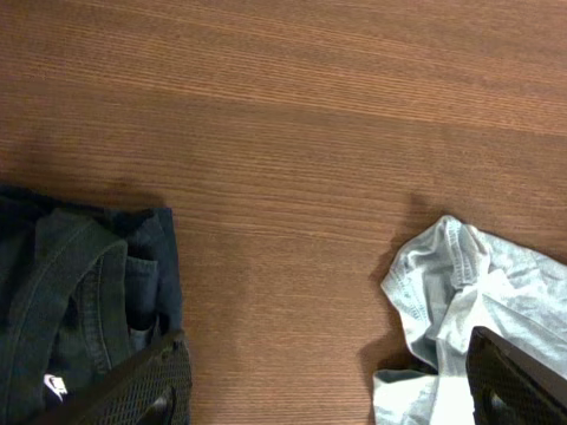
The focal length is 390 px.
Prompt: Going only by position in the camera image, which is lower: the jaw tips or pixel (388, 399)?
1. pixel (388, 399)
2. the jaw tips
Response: 1

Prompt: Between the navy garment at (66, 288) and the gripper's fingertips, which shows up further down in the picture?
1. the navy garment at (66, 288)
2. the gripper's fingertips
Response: 2

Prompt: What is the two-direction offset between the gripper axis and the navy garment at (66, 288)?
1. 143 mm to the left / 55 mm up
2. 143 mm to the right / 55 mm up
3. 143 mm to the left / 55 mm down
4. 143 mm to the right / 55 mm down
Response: 3

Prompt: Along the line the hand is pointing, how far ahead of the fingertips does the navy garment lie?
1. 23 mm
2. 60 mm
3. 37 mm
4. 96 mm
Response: 4

